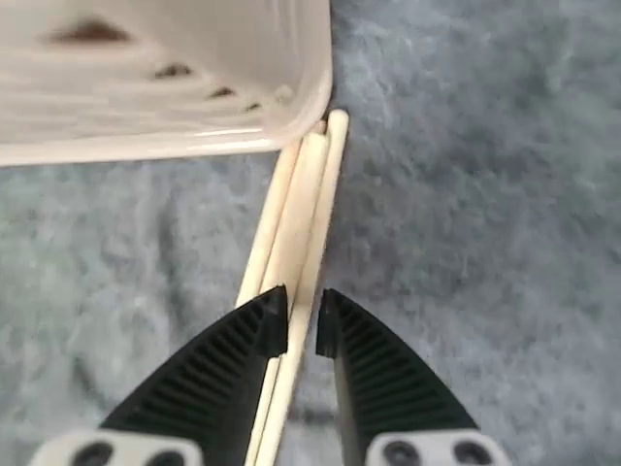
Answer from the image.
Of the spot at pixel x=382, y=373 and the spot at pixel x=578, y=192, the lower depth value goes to the spot at pixel x=382, y=373.
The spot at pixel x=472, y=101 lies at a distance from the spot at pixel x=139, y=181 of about 0.101 m.
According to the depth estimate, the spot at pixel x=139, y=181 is 0.137 m from the camera.
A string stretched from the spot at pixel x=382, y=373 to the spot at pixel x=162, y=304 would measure 0.079 m.
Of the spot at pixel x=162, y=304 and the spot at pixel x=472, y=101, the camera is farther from the spot at pixel x=162, y=304.
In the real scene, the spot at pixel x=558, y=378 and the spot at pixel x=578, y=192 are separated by 0.052 m, point to point.
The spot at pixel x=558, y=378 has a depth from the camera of 0.124 m.
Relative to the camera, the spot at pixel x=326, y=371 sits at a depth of 0.134 m.
